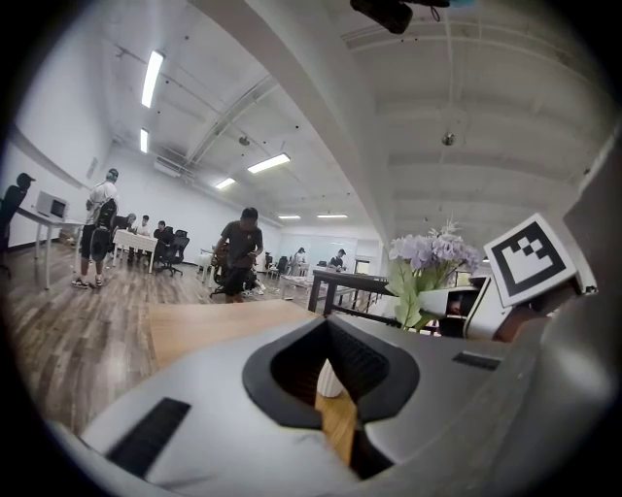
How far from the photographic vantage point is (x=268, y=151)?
305.0 centimetres

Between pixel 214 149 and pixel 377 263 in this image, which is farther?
pixel 377 263

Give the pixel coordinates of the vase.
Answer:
(329,381)

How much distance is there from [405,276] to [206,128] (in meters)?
4.061

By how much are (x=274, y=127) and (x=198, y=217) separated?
3.771 m

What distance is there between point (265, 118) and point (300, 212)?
3.513 metres

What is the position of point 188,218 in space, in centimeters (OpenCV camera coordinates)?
(-415.6, -88.7, 372.9)

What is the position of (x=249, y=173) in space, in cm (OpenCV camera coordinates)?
(-214.9, -228.0, 402.5)

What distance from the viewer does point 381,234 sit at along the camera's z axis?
141.82 inches

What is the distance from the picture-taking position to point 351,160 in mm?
1309

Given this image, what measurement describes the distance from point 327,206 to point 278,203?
6.267ft

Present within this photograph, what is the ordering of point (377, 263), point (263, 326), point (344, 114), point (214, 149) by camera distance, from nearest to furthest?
1. point (263, 326)
2. point (344, 114)
3. point (214, 149)
4. point (377, 263)

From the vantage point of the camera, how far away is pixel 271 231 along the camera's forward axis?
204.12 inches

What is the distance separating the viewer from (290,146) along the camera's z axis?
280.3 cm

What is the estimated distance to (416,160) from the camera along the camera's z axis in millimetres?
2502

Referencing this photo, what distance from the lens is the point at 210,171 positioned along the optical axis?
3.878 m

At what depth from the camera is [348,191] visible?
14.320 ft

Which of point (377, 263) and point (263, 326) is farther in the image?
point (377, 263)
